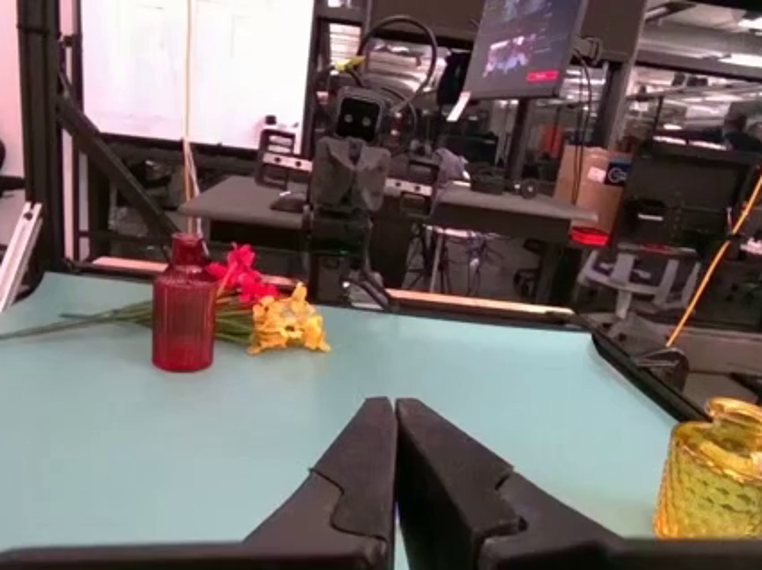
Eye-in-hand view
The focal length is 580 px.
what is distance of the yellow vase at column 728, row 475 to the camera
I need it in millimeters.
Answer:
351 mm
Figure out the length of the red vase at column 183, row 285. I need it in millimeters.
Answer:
129 mm
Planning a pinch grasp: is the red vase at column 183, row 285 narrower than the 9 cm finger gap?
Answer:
Yes
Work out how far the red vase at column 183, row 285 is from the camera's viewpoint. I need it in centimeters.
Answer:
50.6 cm
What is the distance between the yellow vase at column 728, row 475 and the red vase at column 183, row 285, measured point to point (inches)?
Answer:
16.7 in
